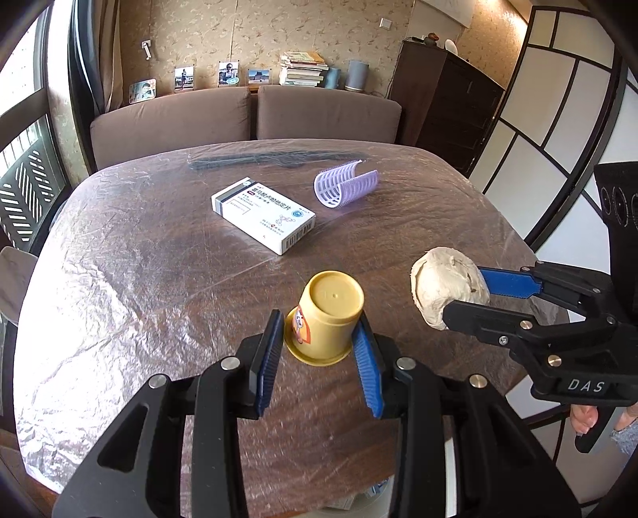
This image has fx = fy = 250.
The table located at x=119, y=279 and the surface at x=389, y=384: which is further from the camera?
The table located at x=119, y=279.
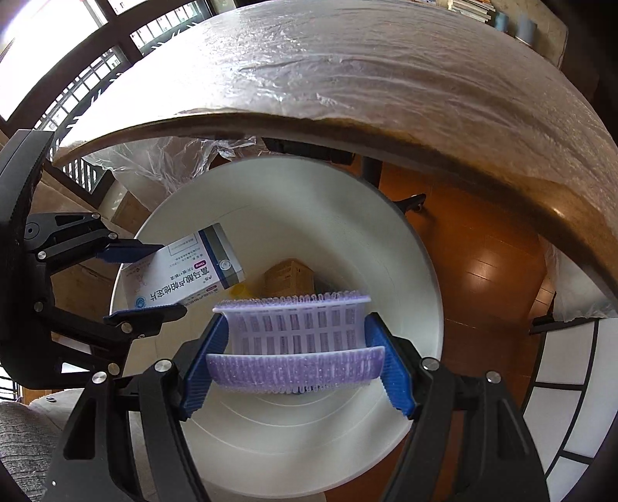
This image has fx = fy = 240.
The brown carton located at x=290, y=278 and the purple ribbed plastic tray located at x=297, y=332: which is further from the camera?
The brown carton.
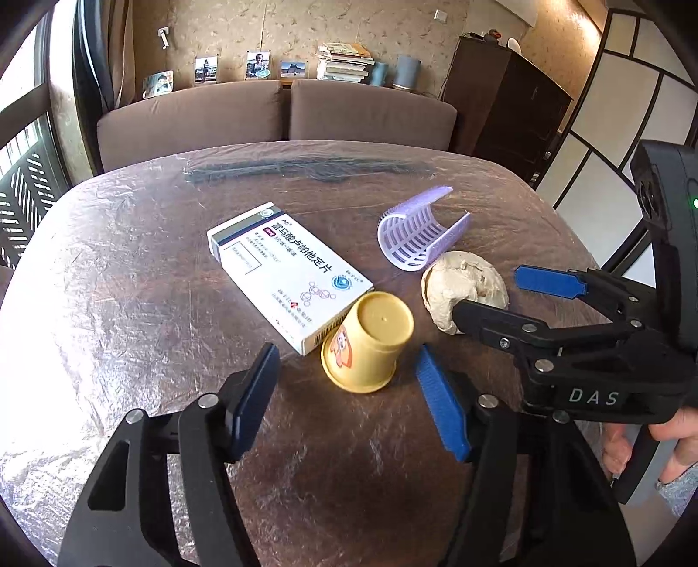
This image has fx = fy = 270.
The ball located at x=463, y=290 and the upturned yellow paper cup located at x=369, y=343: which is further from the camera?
The ball.
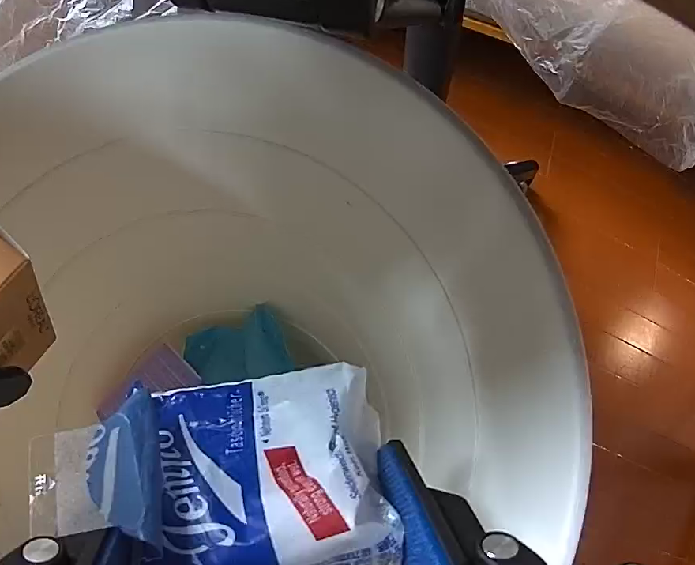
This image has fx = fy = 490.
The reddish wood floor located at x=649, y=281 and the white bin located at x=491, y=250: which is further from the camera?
The reddish wood floor.
